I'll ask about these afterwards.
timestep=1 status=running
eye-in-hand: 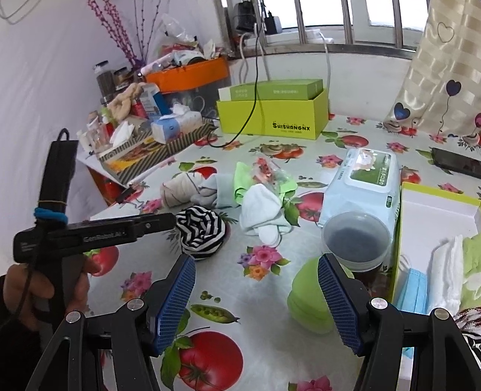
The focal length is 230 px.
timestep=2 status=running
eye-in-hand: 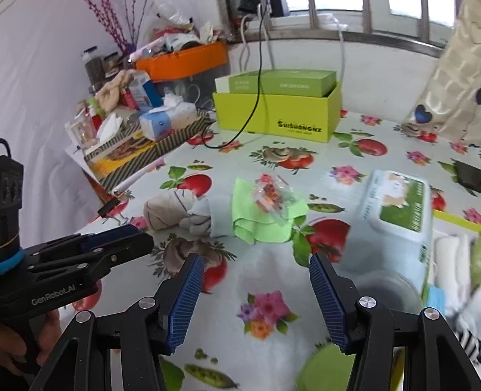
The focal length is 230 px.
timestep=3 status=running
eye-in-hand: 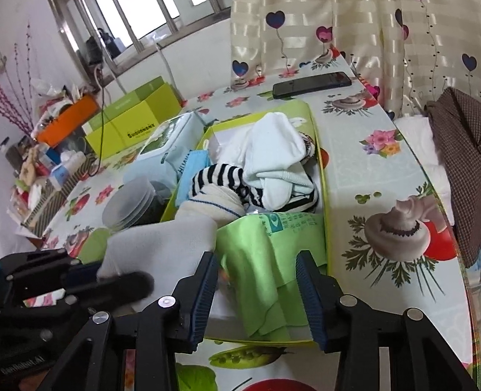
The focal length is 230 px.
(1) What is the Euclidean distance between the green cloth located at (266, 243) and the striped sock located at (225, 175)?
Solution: 2.7 inches.
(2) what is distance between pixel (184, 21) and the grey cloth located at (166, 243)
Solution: 27.2 inches.
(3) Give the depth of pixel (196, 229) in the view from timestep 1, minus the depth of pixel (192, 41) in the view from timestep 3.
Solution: -8.7 inches.
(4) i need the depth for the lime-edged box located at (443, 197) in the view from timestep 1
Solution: 9.6 inches.
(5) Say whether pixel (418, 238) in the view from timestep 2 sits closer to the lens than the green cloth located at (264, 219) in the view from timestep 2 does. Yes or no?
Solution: Yes.
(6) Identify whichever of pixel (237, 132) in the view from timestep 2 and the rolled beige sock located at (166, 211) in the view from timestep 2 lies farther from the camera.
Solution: Pixel (237, 132) in the view from timestep 2.
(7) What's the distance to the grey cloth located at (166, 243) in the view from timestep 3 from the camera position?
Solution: 5.0 inches.
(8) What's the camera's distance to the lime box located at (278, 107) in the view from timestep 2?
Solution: 17.3 inches.
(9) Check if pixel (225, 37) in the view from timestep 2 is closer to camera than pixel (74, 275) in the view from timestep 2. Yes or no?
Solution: No.
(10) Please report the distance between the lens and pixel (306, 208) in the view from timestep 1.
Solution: 13.0 inches.
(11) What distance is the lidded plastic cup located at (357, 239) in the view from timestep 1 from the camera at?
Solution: 7.6 inches.
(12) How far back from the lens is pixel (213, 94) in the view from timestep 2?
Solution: 19.8 inches.
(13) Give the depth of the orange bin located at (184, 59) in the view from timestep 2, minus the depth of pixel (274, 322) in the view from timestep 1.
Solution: 12.8 inches.
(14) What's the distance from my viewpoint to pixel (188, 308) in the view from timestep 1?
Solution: 9.2 inches.
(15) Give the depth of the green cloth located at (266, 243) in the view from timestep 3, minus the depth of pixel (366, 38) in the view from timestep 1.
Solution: -12.8 inches.
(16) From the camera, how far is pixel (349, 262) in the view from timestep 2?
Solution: 7.7 inches.
